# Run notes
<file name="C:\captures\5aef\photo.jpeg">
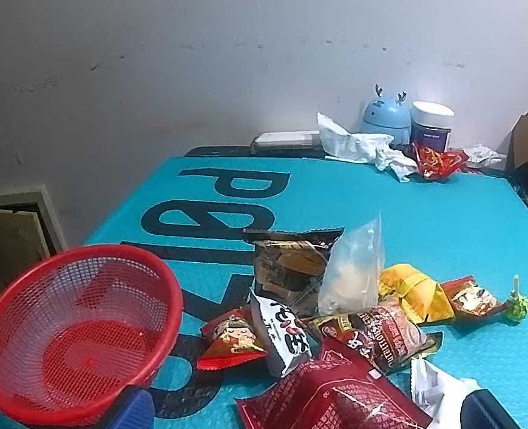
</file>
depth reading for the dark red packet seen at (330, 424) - 17.3 centimetres
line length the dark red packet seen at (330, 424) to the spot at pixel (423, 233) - 30.1 centimetres
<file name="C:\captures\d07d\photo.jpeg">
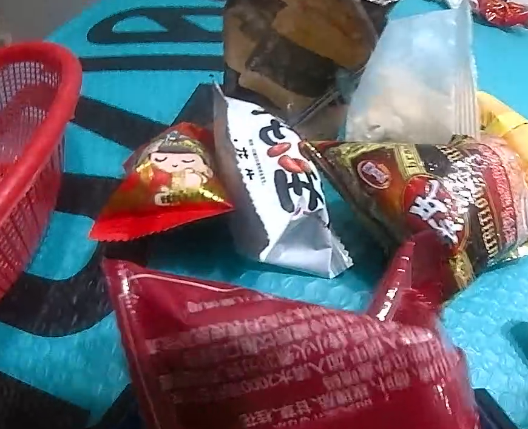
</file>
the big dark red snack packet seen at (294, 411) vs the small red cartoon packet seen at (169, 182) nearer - The big dark red snack packet
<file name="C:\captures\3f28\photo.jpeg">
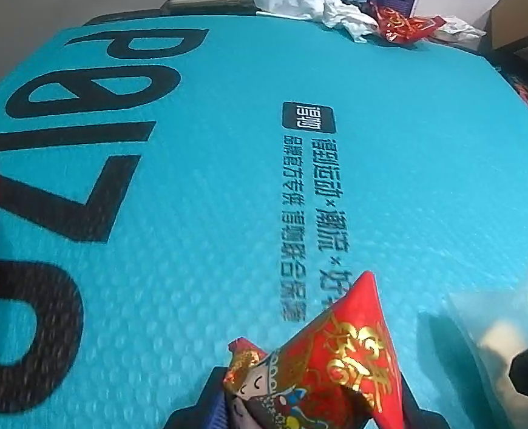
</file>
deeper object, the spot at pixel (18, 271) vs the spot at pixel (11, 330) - The spot at pixel (18, 271)
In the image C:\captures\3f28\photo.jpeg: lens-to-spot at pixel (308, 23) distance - 41.7 centimetres
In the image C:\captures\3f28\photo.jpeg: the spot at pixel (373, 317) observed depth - 9.5 centimetres
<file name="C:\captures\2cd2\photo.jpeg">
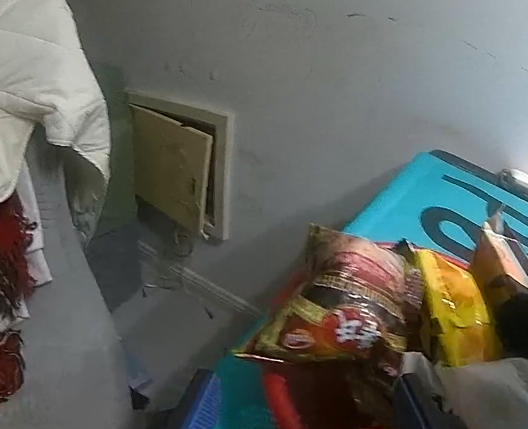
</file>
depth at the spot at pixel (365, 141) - 68.5 centimetres
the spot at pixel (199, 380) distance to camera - 10.1 centimetres
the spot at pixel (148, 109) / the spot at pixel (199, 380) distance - 97.0 centimetres
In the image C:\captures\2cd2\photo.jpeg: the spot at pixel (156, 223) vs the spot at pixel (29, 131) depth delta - 76.9 centimetres
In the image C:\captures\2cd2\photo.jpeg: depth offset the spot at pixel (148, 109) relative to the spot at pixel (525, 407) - 87.2 centimetres
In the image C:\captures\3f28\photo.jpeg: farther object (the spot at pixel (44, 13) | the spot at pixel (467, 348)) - The spot at pixel (44, 13)
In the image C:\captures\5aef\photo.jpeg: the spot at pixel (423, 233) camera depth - 41.4 centimetres
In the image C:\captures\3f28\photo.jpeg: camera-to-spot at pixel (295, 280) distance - 17.1 centimetres
